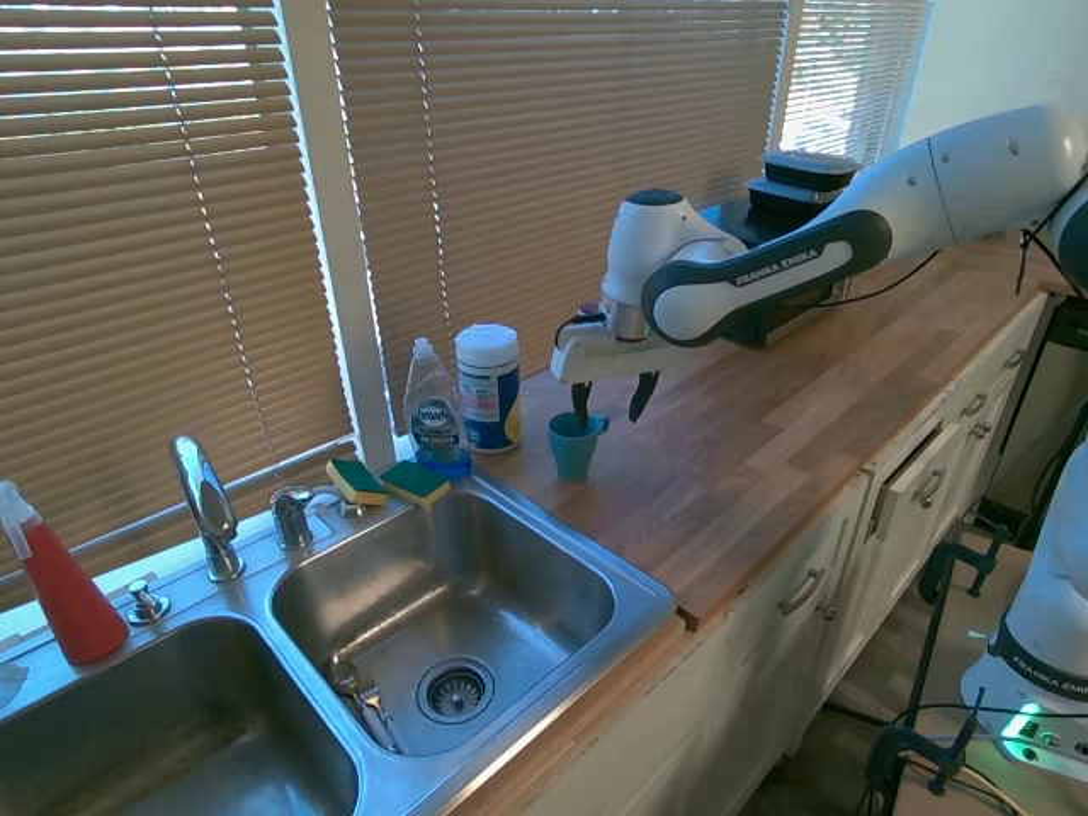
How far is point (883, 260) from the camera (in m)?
0.676
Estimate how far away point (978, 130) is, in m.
0.626
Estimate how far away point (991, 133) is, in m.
0.616
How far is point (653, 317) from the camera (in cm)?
76.0
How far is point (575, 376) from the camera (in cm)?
92.6
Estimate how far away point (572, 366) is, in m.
0.913
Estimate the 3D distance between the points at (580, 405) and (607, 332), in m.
0.125
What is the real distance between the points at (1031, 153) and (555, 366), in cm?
55.1
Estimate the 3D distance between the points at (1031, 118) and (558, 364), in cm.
55.2
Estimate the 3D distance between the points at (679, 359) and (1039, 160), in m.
0.474
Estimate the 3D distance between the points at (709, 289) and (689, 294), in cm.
2.2
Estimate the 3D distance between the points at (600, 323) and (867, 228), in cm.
34.9
